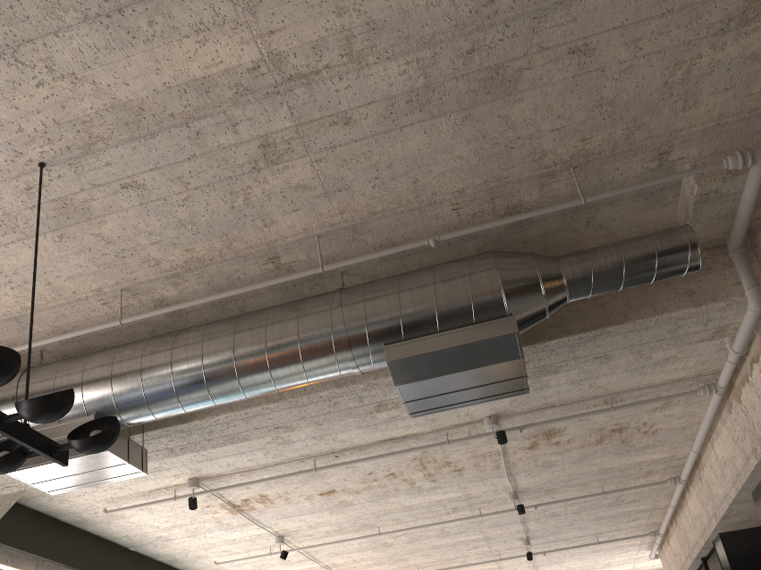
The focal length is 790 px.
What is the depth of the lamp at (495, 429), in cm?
623.2
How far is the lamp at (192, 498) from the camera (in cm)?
679.5
